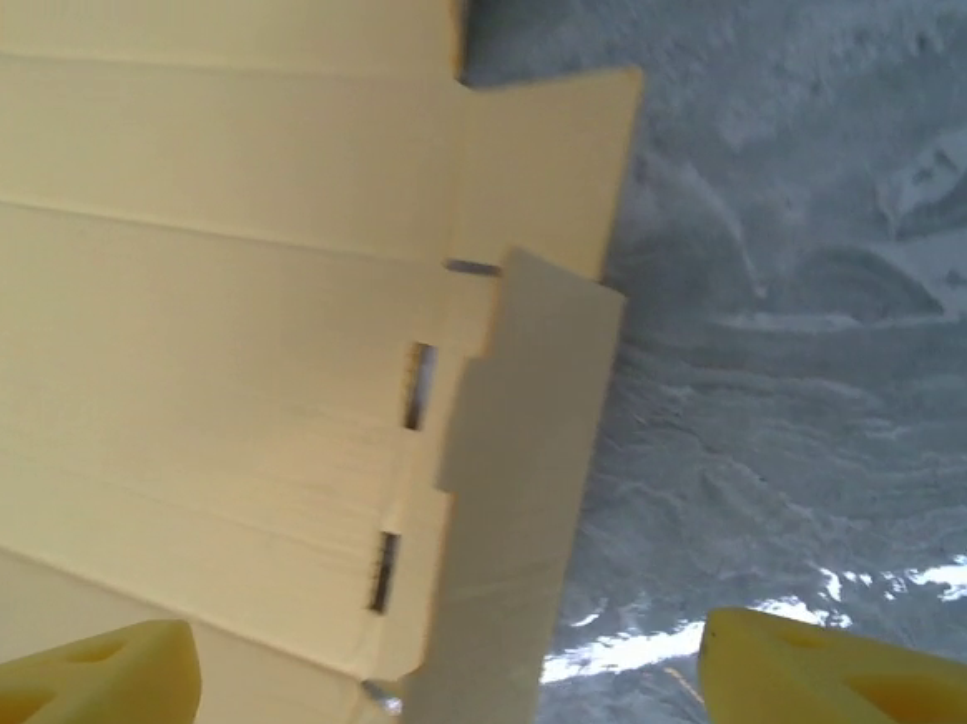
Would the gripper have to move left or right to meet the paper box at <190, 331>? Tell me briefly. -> Left, as far as I can tell.
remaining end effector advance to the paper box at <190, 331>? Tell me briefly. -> Roughly 9.6 cm.
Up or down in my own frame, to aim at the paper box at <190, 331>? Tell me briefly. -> It's up.
